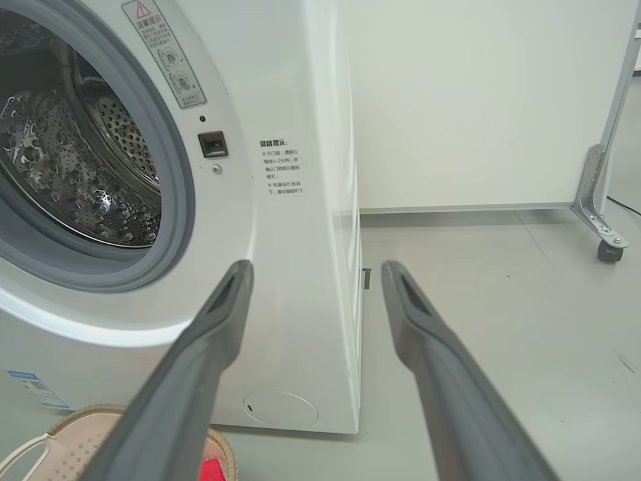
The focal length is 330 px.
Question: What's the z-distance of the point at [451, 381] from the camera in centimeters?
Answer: 6.7 centimeters

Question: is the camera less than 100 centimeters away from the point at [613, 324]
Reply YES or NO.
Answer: YES

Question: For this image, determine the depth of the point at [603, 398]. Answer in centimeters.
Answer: 50.4 centimeters

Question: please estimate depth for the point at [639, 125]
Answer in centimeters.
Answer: 147.4 centimeters

